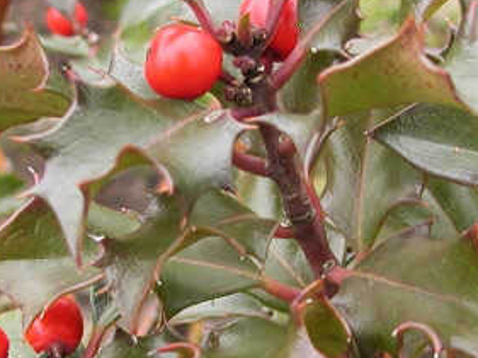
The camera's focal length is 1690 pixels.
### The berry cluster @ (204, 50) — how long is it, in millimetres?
approximately 19 millimetres

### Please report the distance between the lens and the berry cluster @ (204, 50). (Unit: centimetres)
approximately 19.3 centimetres

